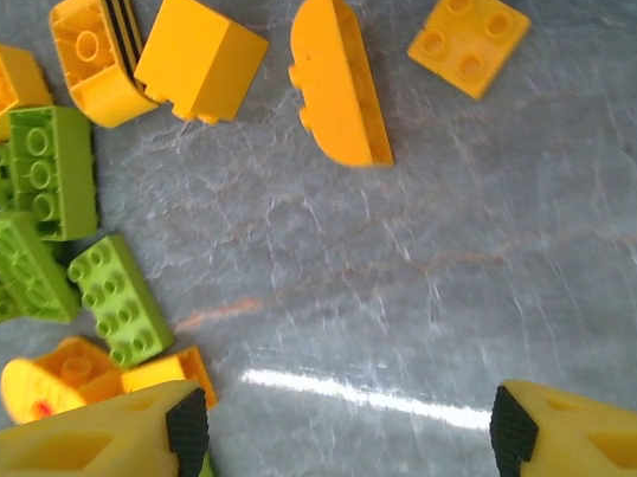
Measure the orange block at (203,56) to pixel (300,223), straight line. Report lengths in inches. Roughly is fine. Approximately 3 inches.
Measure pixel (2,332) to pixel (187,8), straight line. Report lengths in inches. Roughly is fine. Approximately 9 inches.
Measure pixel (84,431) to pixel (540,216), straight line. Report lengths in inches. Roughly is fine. Approximately 6 inches.
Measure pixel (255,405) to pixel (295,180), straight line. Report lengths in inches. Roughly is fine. Approximately 4 inches.
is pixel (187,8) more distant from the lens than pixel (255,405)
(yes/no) no
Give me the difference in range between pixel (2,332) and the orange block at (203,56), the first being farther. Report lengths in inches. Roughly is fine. That's about 5 inches.
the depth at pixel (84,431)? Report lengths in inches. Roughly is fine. The depth is 3 inches.
